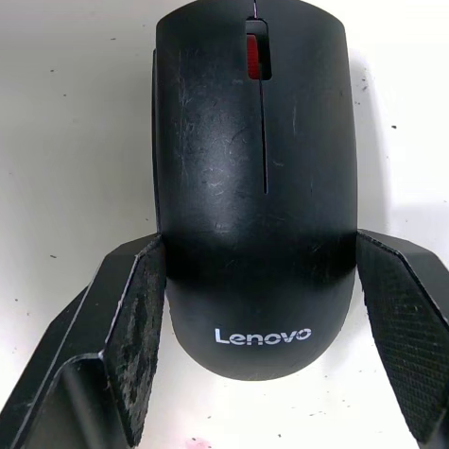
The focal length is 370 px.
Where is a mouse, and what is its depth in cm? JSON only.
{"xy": [254, 148], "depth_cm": 9.5}
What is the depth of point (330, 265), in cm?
9.9
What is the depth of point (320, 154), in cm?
9.9
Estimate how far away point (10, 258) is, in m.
0.130
